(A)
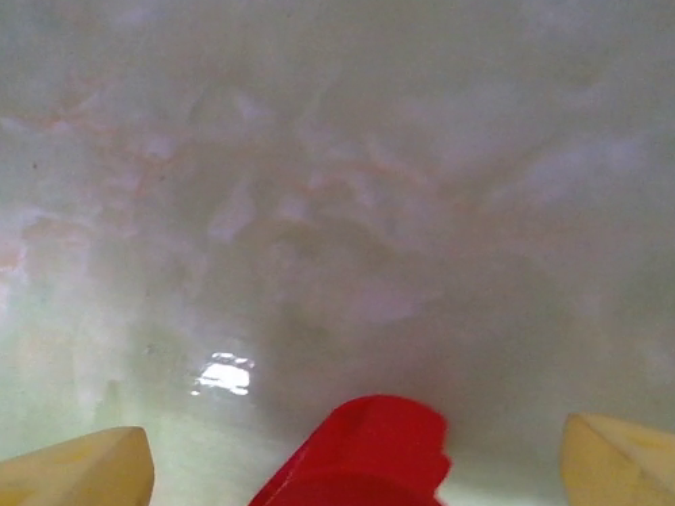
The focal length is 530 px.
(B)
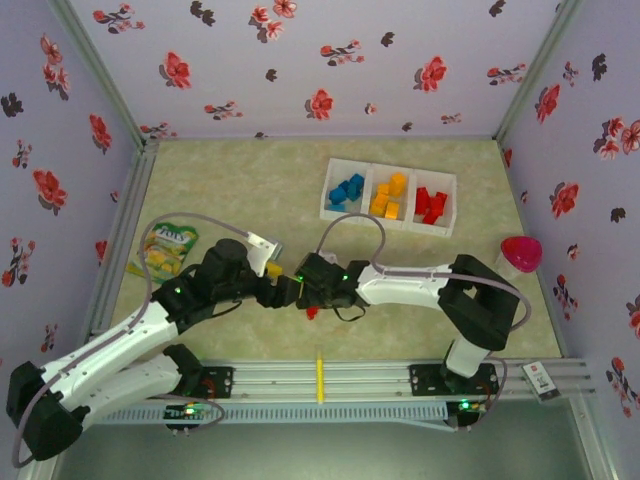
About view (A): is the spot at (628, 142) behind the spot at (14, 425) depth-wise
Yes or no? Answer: no
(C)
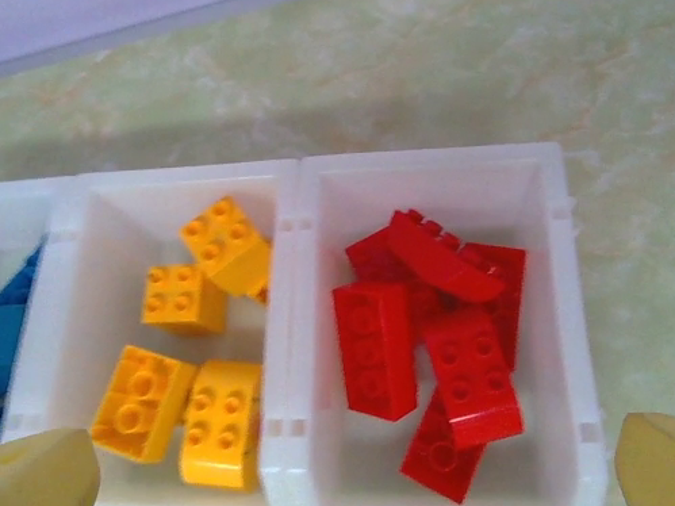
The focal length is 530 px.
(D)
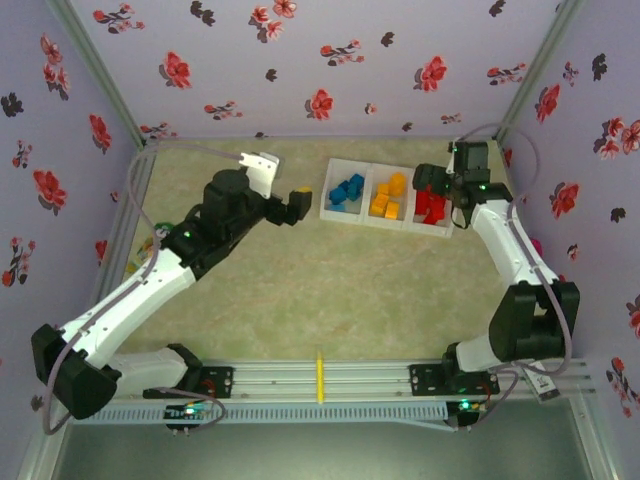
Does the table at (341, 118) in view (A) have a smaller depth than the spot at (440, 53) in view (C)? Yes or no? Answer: yes
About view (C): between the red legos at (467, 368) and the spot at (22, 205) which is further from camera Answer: spot at (22, 205)
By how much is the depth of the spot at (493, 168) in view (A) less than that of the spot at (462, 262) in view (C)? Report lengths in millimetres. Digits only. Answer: 140
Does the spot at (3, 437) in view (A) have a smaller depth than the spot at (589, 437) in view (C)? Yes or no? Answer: yes
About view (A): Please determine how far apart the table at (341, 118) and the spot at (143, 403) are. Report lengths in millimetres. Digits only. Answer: 84
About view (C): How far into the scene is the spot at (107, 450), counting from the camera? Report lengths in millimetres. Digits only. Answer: 248
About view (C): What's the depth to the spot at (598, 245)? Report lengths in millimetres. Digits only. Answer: 293
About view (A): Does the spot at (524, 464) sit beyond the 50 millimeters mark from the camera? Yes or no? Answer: yes
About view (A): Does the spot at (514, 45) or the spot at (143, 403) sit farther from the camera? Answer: spot at (143, 403)
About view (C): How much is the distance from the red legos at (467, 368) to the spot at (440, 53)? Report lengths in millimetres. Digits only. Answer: 221
